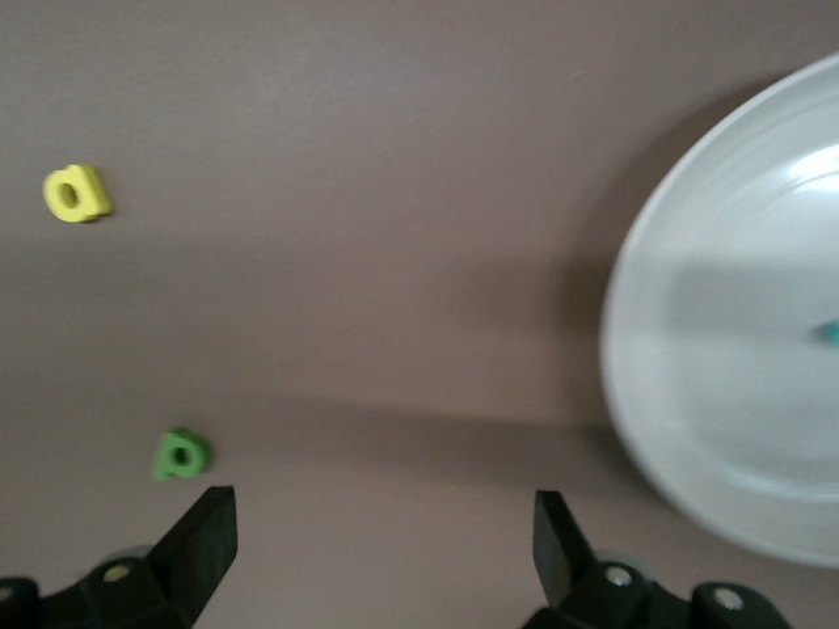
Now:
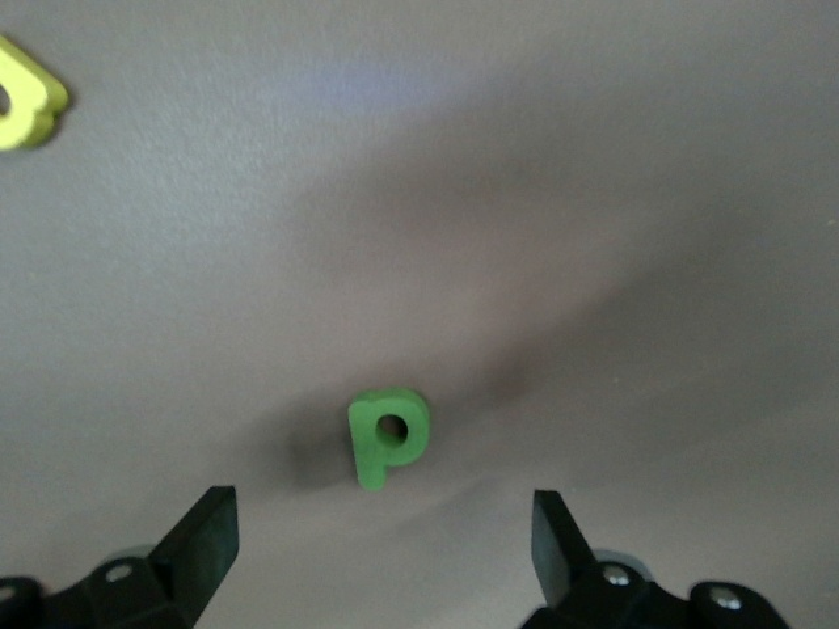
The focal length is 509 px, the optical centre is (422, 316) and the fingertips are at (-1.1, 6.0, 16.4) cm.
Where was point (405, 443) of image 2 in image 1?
[185, 466]
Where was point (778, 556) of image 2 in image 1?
out of view
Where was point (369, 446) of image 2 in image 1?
[162, 460]
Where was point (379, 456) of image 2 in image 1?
[167, 468]
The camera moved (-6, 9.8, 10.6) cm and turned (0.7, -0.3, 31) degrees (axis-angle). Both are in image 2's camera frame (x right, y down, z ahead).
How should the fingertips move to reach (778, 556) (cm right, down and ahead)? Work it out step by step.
Match in image 1: out of view, so can't triangulate
Depth ≈ 17.9 cm
Right of the camera ≈ 12.7 cm
Down from the camera ≈ 8.5 cm
Offset = (right, down, depth) − fingertips = (12.7, 8.5, 17.9) − (-1.1, 6.0, 16.4) = (13.8, 2.5, 1.5) cm
Is that point where the fingertips would close? no
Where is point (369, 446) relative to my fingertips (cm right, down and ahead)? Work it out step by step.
Match in image 1: (162, 460)
Lens distortion: small
With the camera's turn undone = (162, 460) rotated by (-0.7, 0.3, -31) degrees = (277, 579)
Parallax in y = 579 − 446 = 133 px
Pixels from centre = 579 − 316 = 263 px
Depth = (focal length × move down − pixels from centre × move ahead) / parallax = (509 × 9.8 − 263 × 10.6) / 133 = (4988.2 − 2787.8) / 133 = 2200.4 / 133 = 16.5 cm
Right of the camera = (x − centre x) × depth / focal length = (369 − 422) × 16.5 / 509 = -1.7 cm
Down from the camera = (y − centre y) × depth / focal length = (446 − 316) × 16.5 / 509 = 4.2 cm
Offset = (right, down, depth) − fingertips = (-1.7, 4.2, 16.5) − (-1.1, 6.0, 16.4) = (-0.6, -1.8, 0.1) cm
Is that point where the fingertips would close? maybe
